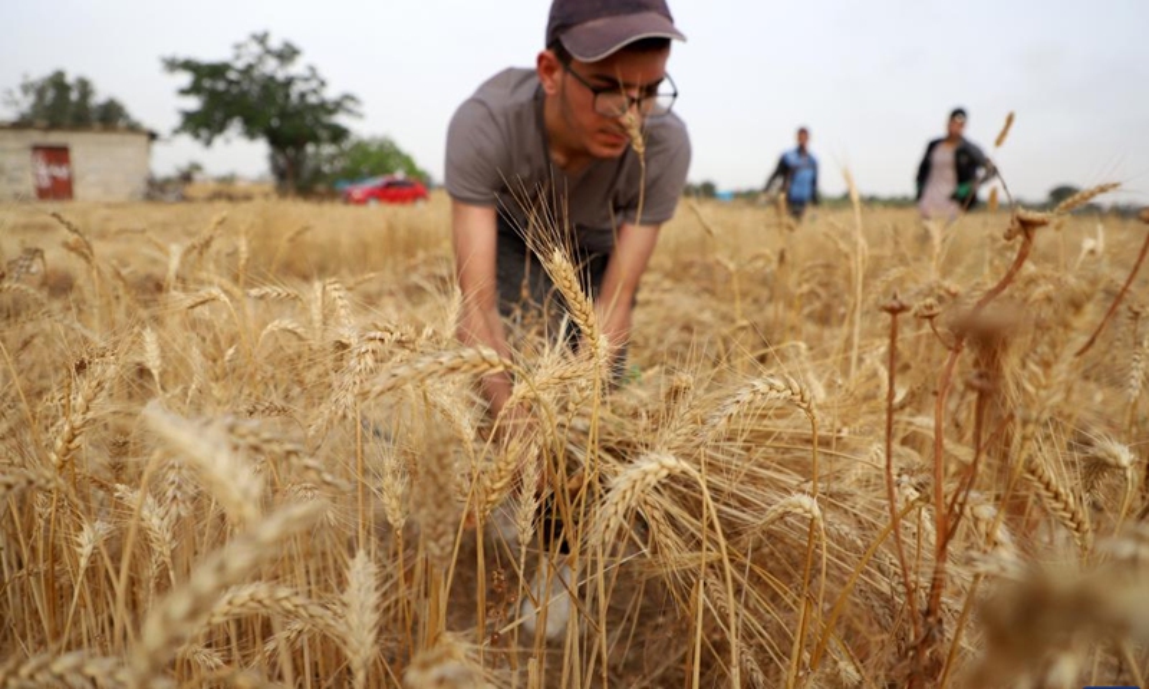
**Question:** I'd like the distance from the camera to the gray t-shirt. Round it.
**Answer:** 5 ft

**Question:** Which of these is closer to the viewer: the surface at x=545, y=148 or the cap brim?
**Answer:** the cap brim

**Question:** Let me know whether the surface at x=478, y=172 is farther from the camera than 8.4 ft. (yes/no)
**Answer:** no

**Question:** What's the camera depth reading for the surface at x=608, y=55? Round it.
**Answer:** 4 ft

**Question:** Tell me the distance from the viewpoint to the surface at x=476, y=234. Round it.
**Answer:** 4 ft

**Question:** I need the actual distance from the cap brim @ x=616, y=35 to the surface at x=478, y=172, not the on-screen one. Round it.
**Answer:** 1 ft

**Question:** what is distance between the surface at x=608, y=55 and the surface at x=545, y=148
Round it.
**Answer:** 1 ft

